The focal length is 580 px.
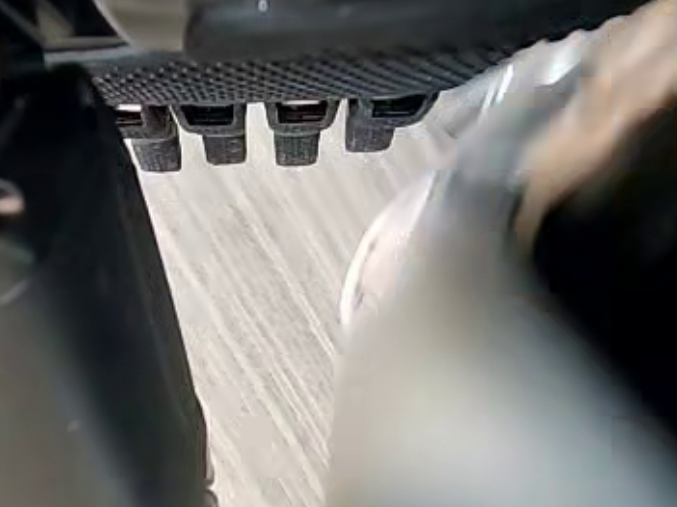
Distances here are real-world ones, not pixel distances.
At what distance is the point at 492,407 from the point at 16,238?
0.286ft

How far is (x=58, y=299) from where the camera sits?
0.048 metres

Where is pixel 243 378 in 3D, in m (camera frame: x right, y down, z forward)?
(-0.119, 0.158, 0.720)

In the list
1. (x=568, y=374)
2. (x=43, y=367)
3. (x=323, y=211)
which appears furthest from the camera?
(x=323, y=211)

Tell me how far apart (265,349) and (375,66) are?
651mm

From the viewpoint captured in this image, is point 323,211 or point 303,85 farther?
point 323,211

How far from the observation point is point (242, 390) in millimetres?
726

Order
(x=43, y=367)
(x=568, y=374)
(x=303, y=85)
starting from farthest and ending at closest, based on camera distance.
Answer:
1. (x=568, y=374)
2. (x=303, y=85)
3. (x=43, y=367)

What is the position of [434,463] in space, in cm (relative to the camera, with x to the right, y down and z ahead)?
(2.0, 4.6, 12.9)

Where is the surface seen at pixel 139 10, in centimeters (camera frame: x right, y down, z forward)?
(-1.9, -2.3, 5.3)

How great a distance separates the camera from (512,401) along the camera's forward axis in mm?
108

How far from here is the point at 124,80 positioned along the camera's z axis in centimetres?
7.6

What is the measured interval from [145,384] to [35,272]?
0.019 m

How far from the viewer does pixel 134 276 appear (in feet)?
0.192

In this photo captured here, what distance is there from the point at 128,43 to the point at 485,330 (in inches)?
3.63

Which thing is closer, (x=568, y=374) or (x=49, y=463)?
(x=49, y=463)

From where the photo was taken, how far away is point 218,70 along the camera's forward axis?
0.248 feet

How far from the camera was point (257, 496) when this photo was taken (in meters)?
0.768

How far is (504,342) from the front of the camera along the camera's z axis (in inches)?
4.81

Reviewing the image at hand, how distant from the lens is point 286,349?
699mm

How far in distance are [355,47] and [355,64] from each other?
1.1cm

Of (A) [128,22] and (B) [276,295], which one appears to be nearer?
(A) [128,22]
